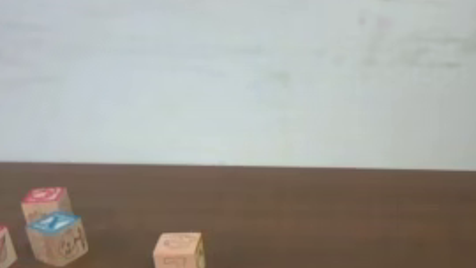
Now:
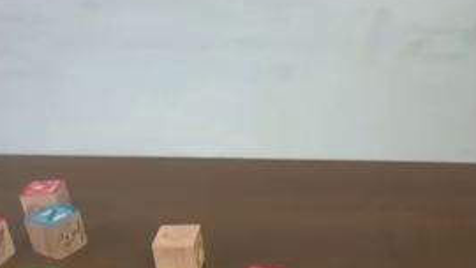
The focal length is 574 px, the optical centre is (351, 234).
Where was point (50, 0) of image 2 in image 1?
[53, 9]
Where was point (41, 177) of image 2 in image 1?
[42, 184]
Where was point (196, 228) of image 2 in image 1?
[197, 236]
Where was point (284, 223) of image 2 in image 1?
[285, 230]
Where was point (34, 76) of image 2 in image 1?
[36, 84]
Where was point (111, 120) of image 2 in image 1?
[113, 128]
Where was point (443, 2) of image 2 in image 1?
[443, 12]
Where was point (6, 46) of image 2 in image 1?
[8, 55]
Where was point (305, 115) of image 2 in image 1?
[306, 123]
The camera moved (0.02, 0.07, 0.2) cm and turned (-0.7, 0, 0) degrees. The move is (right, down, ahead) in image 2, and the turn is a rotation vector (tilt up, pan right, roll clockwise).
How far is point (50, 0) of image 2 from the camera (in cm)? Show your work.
Same point in image 1: (53, 9)
Lens distortion: small
Corrected for the turn = (53, 9) rotated by (0.7, 0, 0) degrees = (52, 1)
Parallax in x = 52 − 50 = 2 px, too small to triangulate
Depth by eye ≈ 55.0 cm
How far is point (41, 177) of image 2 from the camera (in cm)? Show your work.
Same point in image 1: (42, 184)
Lens distortion: small
Corrected for the turn = (42, 184) rotated by (0.7, 0, 0) degrees = (42, 177)
Parallax in x = 42 − 41 = 1 px, too small to triangulate
Depth by eye ≈ 58.5 cm
